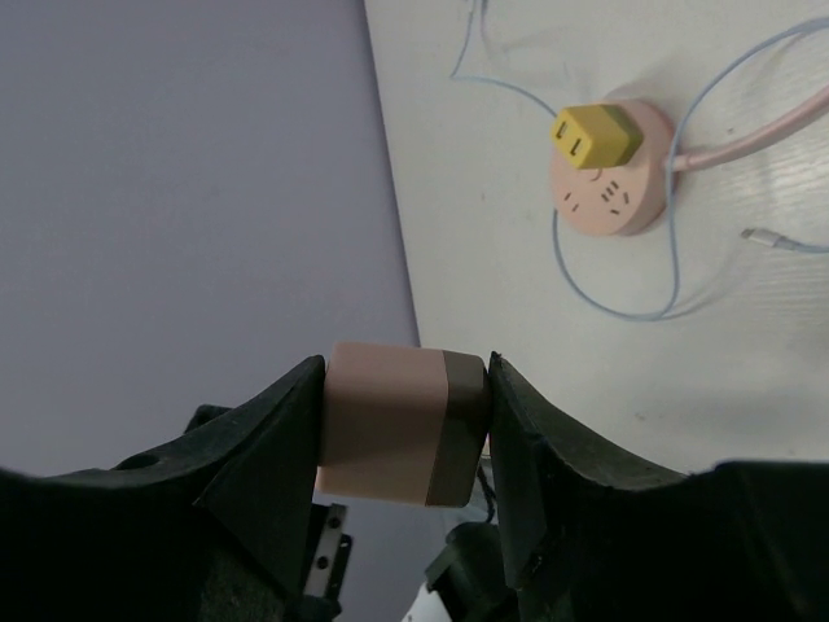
Q1. the yellow plug, width
Answer in millimetres. No need to be exact. Format: JSON
A1. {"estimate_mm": 59}

Q2. What's the spatial distance between the round pink socket at (609, 182) and the yellow plug at (596, 134) (millimetres)? No need to be exact. Format: JSON
A2. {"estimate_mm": 55}

Q3. Along the viewing direction, how far away is the yellow plug (millimetres)? No need to be exact. Format: JSON
A3. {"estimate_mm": 326}

